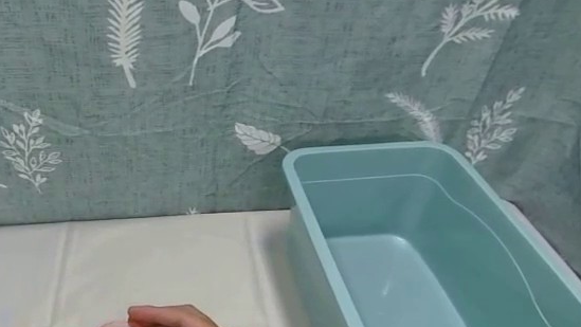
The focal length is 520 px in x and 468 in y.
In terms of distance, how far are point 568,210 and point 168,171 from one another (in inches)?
22.06

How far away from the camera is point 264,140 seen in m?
0.72

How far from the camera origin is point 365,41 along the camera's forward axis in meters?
0.64

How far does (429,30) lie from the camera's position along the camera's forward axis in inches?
25.49

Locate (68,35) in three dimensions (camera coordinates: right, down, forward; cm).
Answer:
(-23.4, -15.0, 51.7)

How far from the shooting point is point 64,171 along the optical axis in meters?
0.65

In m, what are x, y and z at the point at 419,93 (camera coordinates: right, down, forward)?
(0.164, -0.103, 0.723)

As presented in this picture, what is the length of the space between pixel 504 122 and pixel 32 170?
0.66 m

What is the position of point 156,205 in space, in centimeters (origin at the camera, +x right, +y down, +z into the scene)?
(-19.6, 7.0, 75.3)

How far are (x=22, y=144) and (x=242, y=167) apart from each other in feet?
0.98

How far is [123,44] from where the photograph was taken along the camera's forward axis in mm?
542

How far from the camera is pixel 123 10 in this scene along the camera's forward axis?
514 mm

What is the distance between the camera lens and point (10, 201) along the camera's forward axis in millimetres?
664

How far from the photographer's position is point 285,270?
0.73 meters

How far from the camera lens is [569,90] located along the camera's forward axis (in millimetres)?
768
